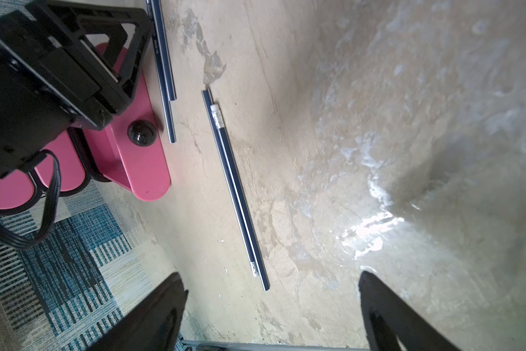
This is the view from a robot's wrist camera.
is the gripper right of the shiny black ball knob
yes
In the direction the fingers point, how far is the shiny black ball knob ahead of the jaws? I need it in centimetres. Just the number.
16.6
